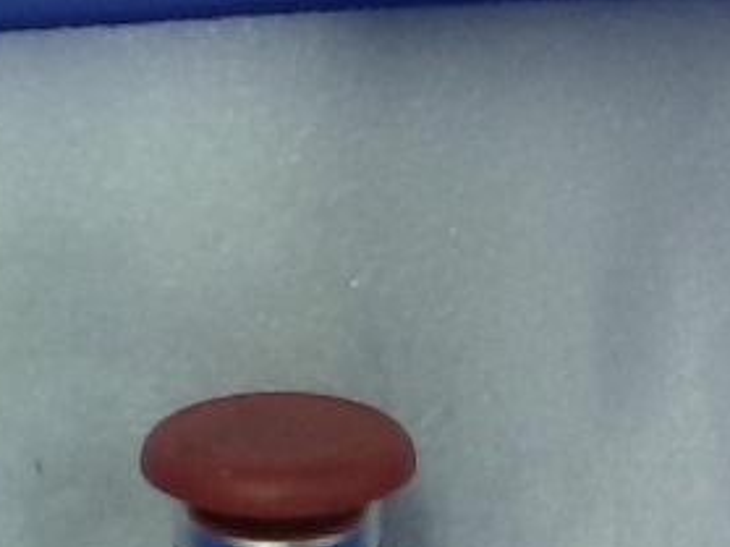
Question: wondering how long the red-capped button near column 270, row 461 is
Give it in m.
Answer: 0.039 metres

